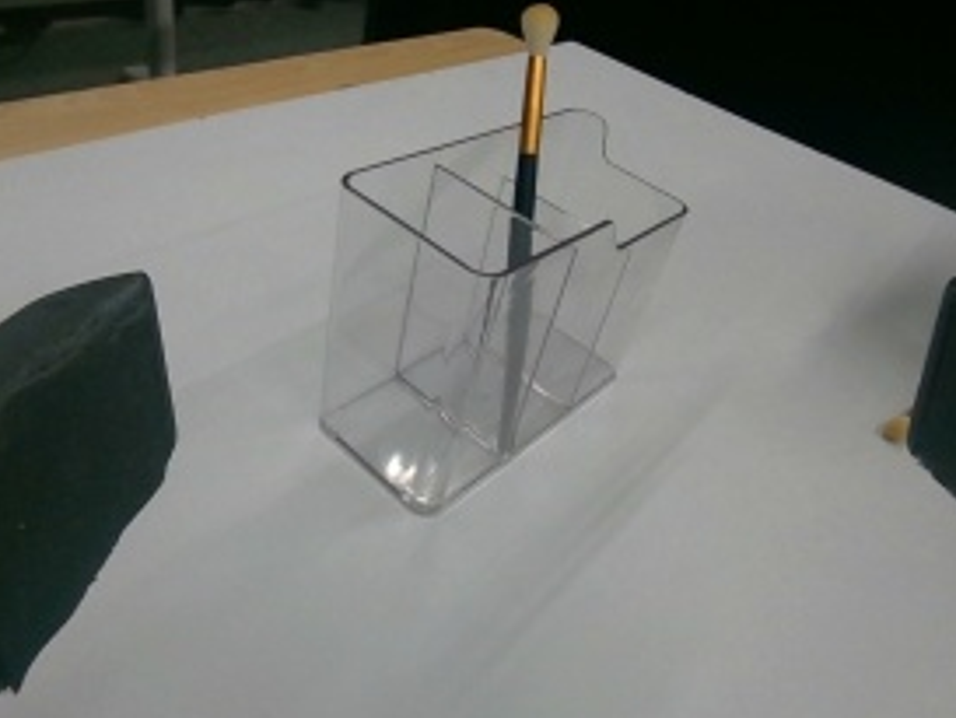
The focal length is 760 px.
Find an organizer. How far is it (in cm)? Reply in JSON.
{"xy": [478, 330], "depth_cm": 21.0}
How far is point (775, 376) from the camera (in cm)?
36.8
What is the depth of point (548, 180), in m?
0.311
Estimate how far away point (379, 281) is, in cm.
22.6
